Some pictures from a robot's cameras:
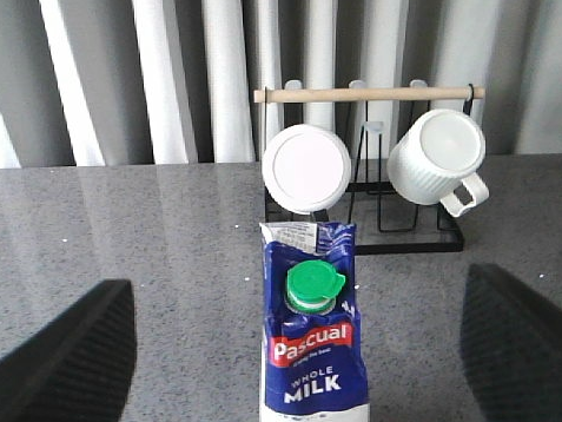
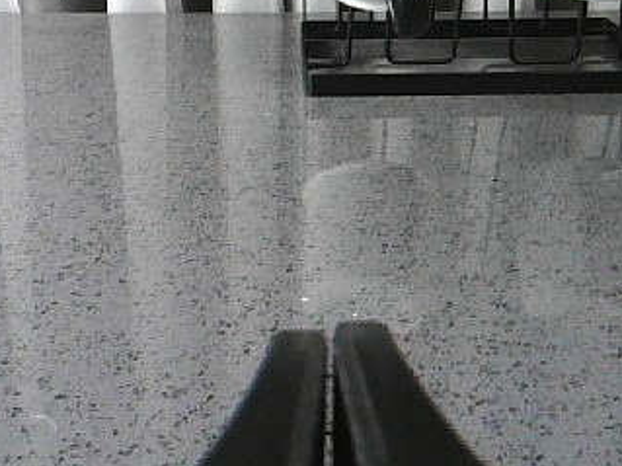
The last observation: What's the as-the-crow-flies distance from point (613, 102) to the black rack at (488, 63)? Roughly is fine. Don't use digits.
ten centimetres
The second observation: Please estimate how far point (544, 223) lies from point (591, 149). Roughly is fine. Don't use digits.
nine centimetres
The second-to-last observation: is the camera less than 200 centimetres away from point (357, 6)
yes
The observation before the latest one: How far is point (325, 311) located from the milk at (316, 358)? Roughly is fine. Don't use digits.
three centimetres
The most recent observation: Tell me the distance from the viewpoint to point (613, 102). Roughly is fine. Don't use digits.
fifty-five centimetres
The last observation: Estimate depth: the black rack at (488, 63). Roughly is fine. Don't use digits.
sixty-two centimetres
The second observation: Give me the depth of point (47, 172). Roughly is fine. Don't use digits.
forty-seven centimetres
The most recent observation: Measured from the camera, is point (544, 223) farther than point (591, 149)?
no
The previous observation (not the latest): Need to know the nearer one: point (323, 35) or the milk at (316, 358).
the milk at (316, 358)
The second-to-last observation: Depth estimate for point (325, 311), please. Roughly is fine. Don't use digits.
thirty-five centimetres
